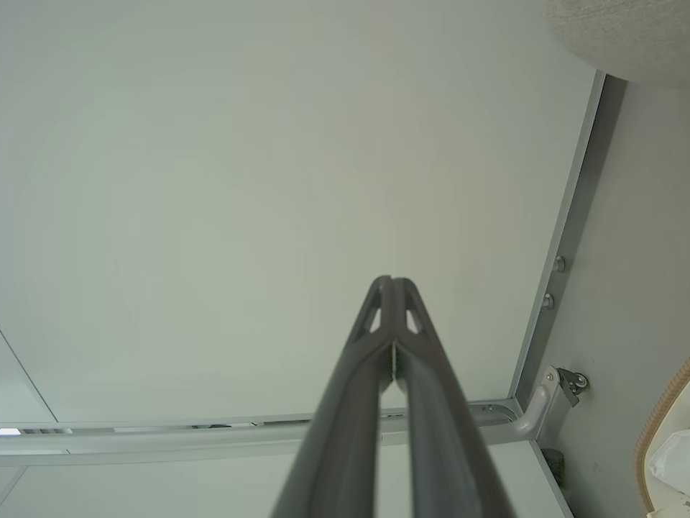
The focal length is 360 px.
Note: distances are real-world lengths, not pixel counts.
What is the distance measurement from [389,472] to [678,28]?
810mm

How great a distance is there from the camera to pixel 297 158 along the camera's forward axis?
61.8 cm

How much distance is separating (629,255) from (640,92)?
27.6 centimetres

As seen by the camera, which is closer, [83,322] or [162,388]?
[83,322]

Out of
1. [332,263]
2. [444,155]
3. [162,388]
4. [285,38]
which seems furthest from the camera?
[162,388]

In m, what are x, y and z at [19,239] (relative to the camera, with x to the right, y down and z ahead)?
(-0.583, -0.034, 0.665)

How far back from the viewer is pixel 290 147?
0.61m

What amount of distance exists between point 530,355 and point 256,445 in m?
0.72

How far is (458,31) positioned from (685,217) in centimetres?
43.8

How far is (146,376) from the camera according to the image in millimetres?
828

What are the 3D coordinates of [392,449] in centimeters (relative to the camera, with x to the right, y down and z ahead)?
(10.5, 42.4, 77.2)

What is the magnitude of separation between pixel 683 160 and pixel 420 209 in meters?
0.41

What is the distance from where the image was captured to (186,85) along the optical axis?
1.837 ft

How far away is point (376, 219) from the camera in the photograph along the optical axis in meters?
0.67

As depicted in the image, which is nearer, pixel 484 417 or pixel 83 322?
pixel 83 322

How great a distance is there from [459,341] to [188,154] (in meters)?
0.67

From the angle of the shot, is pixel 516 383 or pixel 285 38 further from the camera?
pixel 516 383

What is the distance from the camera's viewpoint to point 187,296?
0.73 m

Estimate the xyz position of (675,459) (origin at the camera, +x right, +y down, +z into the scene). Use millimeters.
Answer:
(380, 232, 353)

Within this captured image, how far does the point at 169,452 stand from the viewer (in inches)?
32.03

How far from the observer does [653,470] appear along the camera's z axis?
366 millimetres

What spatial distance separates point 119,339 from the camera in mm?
775

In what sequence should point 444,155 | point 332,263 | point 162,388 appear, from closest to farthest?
1. point 444,155
2. point 332,263
3. point 162,388
